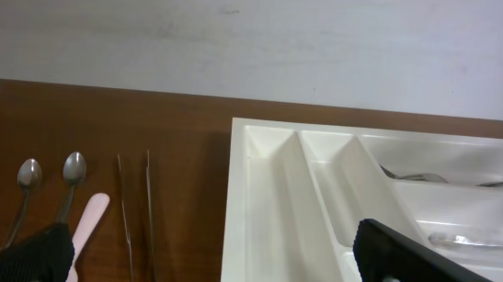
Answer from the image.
Operator: If the end effector travels 50 cm straight along where it's pointed, does it stop short of the metal spoon near (74,165)? Answer in JSON.
Robot: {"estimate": false}
Operator: Compute the depth of the white plastic spoon near (97,204) in camera coordinates. Answer in centimeters. Answer in JSON.
Robot: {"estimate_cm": 33.4}
Operator: From the jaws, how far left or right is the white plastic spoon near (97,204) (centimeters)? Answer in JSON. Use signs: + is right.
Robot: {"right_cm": -13.3}
Operator: Is the metal spoon near (74,165) sitting left or right of the fingertips? Answer in JSON.
Robot: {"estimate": "left"}
